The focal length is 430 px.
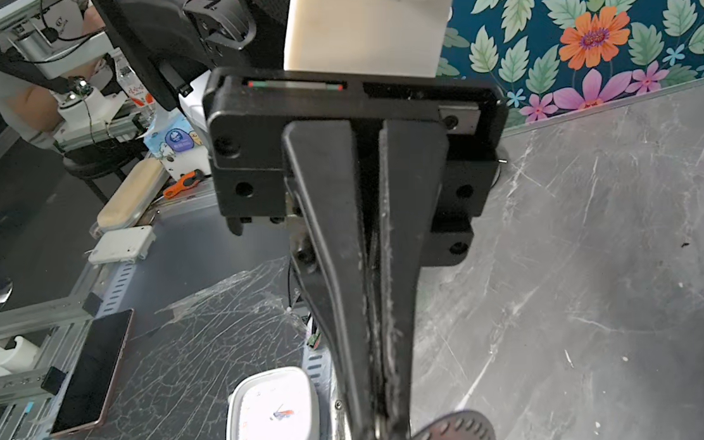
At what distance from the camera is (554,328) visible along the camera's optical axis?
17.71 inches

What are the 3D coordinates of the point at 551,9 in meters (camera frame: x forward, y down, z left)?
(0.615, -0.296, -0.300)

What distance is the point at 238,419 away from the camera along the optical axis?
0.46 m

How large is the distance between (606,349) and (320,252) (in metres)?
0.42

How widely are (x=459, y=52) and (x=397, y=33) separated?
0.60 meters

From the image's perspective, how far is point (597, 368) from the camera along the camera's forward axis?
0.41 m

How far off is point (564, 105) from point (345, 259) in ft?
2.42

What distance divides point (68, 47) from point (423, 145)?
81.5 centimetres

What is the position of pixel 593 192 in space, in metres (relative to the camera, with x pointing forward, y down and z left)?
(0.542, -0.034, -0.319)

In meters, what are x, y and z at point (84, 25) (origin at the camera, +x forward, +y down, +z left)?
(0.738, -0.306, 0.444)

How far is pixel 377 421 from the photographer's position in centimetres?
9.6

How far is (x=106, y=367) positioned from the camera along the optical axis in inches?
24.36

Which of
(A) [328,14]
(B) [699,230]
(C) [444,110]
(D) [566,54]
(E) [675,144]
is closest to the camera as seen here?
(A) [328,14]

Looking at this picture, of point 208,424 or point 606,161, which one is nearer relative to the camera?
point 208,424

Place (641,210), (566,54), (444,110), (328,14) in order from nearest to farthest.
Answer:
(328,14) < (444,110) < (641,210) < (566,54)

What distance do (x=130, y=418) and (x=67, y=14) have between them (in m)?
0.60

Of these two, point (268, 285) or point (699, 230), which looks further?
point (268, 285)

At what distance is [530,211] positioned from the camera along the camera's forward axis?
559 mm

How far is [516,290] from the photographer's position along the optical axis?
494mm

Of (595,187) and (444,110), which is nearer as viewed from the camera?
(444,110)

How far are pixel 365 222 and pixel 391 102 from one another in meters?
0.04

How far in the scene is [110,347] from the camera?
2.102 ft

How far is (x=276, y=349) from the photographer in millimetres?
550
